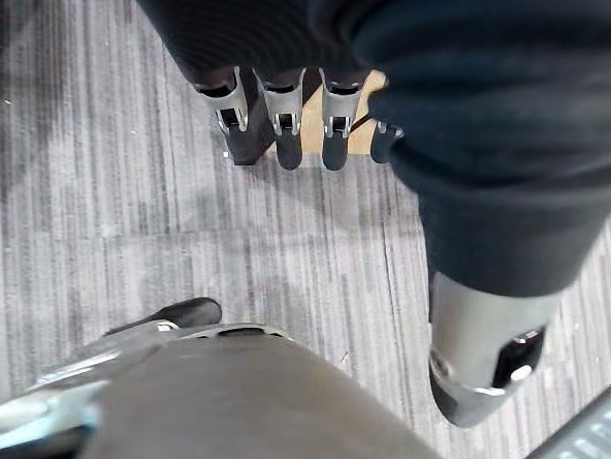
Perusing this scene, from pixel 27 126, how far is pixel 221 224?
0.344 metres

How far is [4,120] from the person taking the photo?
52.8 centimetres

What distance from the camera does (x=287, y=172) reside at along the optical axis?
2.231 ft

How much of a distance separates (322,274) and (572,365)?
89.5cm

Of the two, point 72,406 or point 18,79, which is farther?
point 18,79

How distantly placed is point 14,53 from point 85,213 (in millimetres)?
288

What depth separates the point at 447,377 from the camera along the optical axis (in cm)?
10.1

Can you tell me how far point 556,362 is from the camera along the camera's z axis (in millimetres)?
898

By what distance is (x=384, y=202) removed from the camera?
75.8cm

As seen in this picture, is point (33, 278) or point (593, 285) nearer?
point (33, 278)

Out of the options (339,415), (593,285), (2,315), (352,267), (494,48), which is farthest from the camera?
(593,285)

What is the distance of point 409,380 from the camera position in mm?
718

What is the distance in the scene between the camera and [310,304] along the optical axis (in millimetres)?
663

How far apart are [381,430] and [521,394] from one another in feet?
3.390

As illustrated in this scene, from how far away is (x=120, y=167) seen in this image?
57.6cm

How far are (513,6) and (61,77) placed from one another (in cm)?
72.3

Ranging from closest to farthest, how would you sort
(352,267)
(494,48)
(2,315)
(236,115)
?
1. (494,48)
2. (236,115)
3. (2,315)
4. (352,267)

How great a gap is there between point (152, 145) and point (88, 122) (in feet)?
0.341

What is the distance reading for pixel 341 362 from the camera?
0.670 metres

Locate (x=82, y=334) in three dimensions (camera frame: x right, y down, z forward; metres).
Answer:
(-0.370, 0.174, 0.527)

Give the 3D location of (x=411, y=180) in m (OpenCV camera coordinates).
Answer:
(0.026, -0.012, 0.076)

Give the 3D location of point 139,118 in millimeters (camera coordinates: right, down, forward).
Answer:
(-304, -204, 596)
